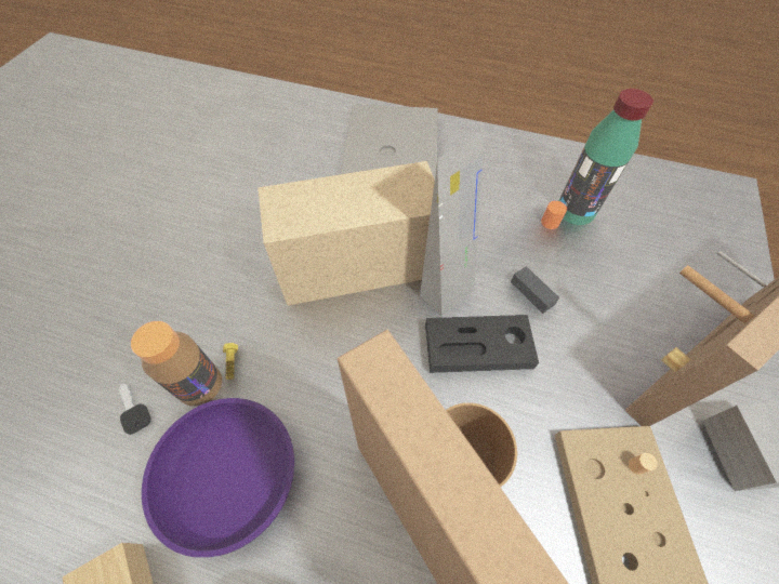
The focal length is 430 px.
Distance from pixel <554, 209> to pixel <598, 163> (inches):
2.7
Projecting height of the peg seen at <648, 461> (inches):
0.8
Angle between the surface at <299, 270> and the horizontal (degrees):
90
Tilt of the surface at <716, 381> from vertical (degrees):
0
